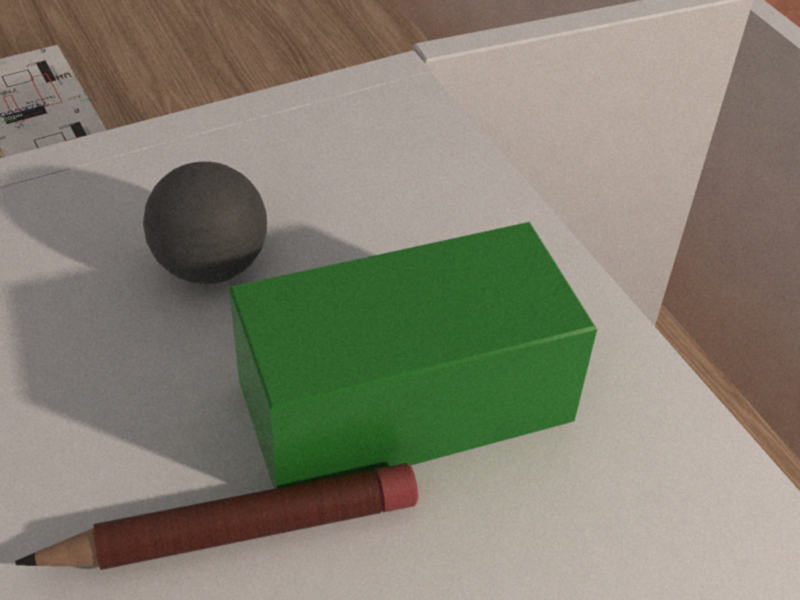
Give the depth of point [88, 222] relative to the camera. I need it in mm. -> 390 mm.
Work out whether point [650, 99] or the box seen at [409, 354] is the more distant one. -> Point [650, 99].
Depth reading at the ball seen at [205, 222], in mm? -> 343 mm.
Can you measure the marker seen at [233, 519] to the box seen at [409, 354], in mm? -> 64 mm.
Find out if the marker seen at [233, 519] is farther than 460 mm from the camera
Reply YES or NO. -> NO.
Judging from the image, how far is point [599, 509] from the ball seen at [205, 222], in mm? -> 146 mm.
